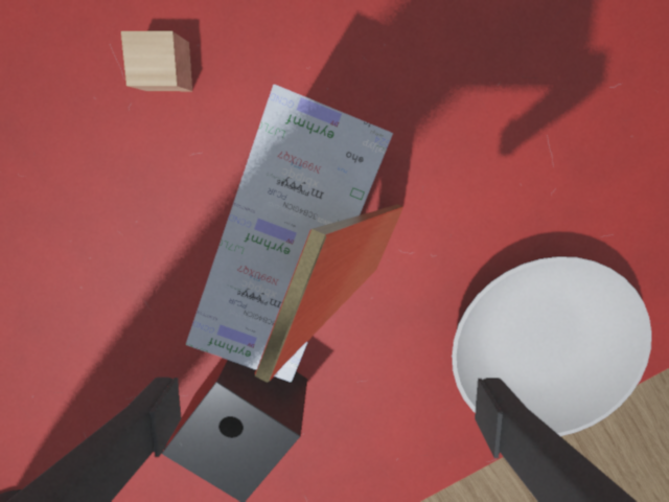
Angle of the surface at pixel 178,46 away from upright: 1°
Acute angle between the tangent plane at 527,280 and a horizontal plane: 35°
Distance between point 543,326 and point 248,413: 24.1 cm
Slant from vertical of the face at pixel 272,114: 90°
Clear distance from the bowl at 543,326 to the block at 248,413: 11.7 cm
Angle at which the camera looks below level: 76°
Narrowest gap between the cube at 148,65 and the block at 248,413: 19.2 cm
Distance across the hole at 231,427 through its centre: 1.7 cm
